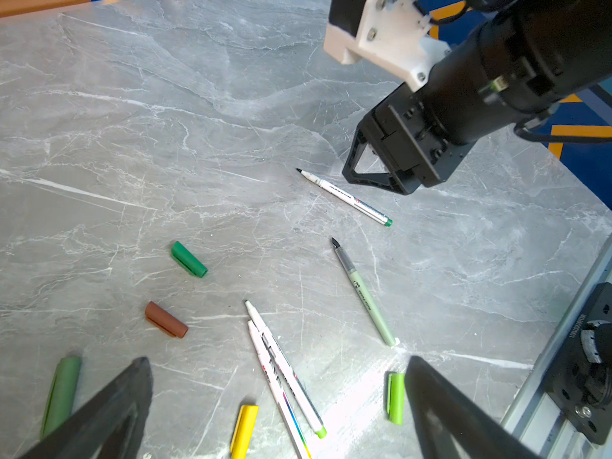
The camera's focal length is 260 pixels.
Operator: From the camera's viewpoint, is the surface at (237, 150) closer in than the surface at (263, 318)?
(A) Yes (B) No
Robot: B
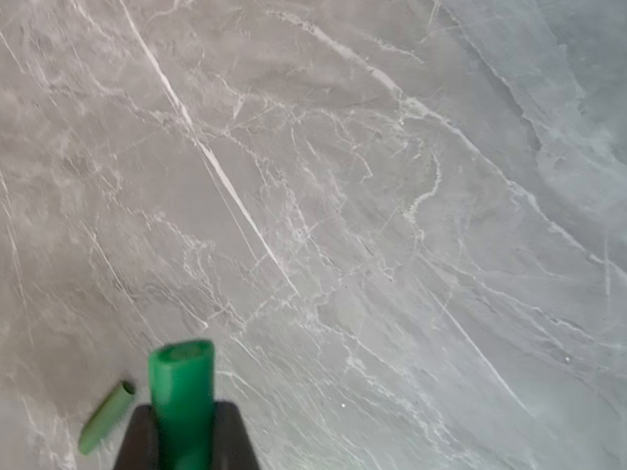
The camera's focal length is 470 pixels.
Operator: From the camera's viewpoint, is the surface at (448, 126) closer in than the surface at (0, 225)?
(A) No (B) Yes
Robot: B
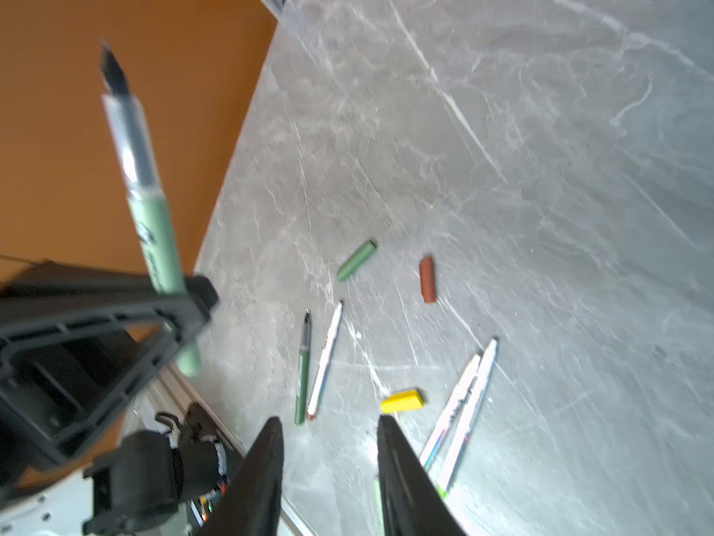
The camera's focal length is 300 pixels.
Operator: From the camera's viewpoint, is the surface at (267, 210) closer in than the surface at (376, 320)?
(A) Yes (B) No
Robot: B
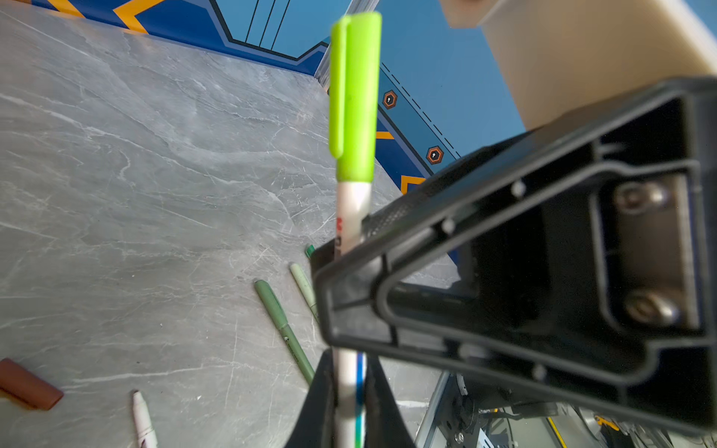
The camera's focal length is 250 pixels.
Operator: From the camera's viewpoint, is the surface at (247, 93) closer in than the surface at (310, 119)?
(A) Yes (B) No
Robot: A
